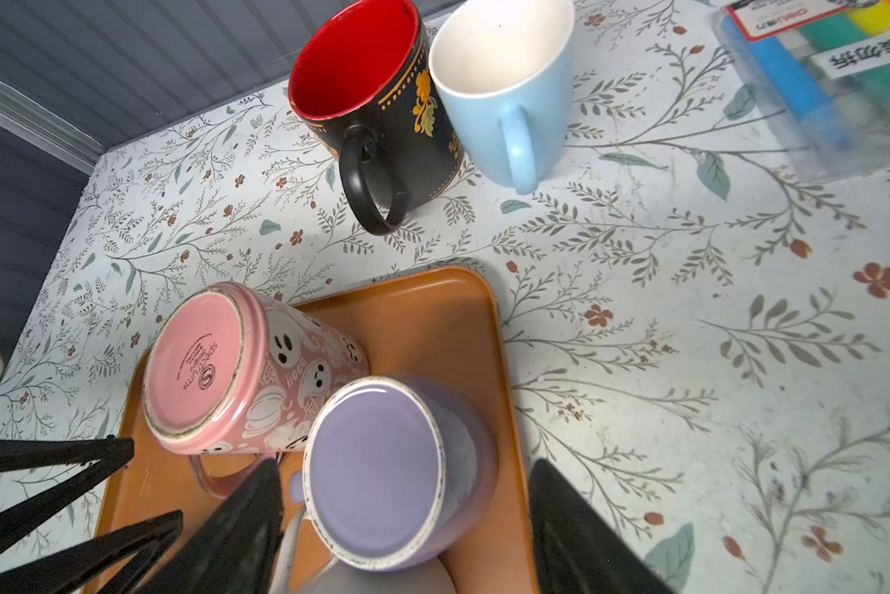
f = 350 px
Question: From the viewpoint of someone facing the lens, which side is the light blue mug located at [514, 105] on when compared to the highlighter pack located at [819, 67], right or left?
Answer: right

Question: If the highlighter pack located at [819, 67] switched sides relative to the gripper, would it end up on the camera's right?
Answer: no

